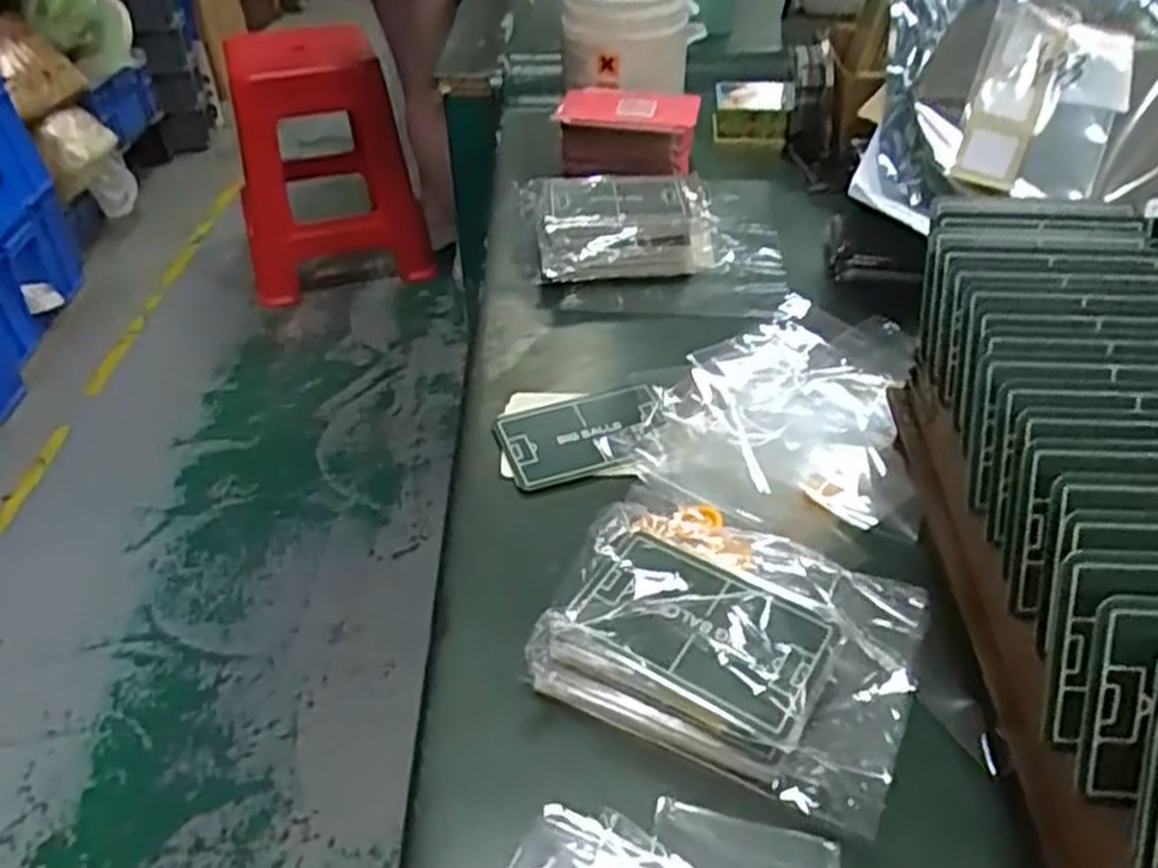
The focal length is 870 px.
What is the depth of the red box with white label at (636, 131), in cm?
62.9
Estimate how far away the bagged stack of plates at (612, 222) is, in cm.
54.2
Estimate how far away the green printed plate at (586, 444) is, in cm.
41.9
